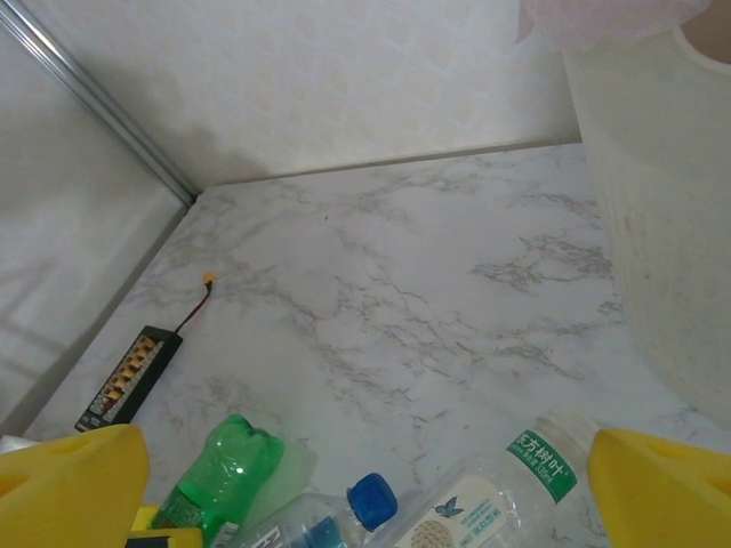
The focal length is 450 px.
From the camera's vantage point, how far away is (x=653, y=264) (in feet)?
0.642

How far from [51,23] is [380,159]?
1.635 ft

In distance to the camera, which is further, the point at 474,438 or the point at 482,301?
the point at 482,301

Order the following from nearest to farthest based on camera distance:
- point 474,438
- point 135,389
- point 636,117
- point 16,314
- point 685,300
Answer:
point 636,117
point 685,300
point 474,438
point 135,389
point 16,314

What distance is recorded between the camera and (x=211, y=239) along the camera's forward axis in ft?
2.251

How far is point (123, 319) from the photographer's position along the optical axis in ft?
2.171

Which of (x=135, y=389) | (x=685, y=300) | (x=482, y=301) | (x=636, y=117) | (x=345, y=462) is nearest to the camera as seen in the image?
(x=636, y=117)

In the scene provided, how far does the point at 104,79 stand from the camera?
0.679 m

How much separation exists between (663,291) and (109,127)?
2.657 feet

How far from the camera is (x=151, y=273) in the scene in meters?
0.710

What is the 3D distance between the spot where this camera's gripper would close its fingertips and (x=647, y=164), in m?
0.138

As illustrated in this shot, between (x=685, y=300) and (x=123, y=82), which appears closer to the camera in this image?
(x=685, y=300)

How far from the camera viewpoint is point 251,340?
1.649 ft

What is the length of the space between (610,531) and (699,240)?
0.391ft

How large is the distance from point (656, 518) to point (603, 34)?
0.414 ft

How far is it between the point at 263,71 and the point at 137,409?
0.430 metres

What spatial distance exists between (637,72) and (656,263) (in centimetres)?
9.6

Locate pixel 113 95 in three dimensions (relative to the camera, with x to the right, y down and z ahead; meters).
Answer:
(-0.399, -0.289, 0.706)

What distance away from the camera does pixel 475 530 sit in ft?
0.772

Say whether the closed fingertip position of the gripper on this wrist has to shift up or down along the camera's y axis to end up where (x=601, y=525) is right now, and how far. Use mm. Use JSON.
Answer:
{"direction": "down", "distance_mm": 109}

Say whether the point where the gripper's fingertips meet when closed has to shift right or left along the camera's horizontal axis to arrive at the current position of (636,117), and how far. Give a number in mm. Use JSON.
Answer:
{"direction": "right", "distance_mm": 86}

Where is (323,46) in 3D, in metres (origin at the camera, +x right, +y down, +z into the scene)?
(-0.045, -0.253, 0.488)

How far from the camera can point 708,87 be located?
114mm

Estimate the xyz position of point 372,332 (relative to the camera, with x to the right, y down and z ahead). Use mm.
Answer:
(7, 52, 430)

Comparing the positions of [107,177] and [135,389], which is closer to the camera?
[135,389]

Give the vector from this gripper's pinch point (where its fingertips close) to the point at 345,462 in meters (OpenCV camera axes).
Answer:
(-0.016, 0.113, 0.267)

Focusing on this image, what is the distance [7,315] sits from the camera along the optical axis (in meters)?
0.642
